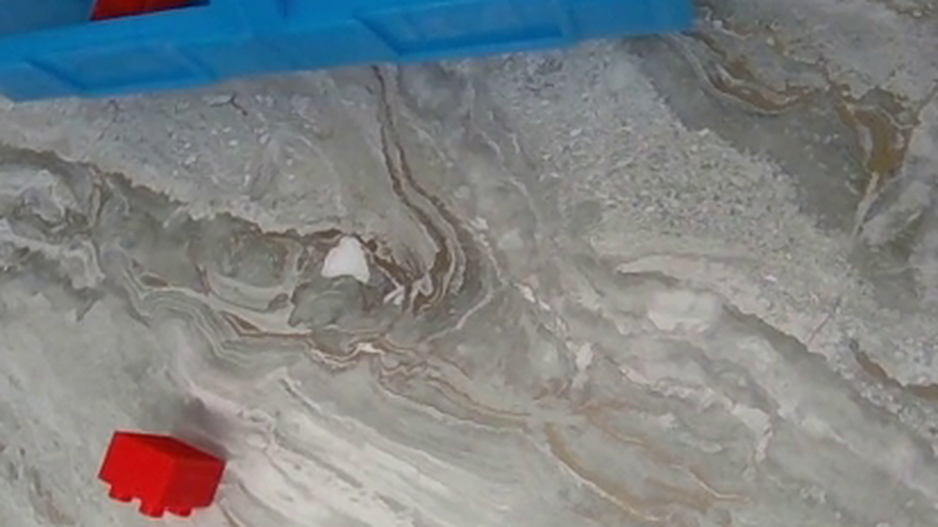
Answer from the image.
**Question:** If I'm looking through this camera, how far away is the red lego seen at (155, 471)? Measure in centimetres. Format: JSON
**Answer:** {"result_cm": 32.7}

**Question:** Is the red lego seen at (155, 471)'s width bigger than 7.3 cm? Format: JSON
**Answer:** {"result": false}

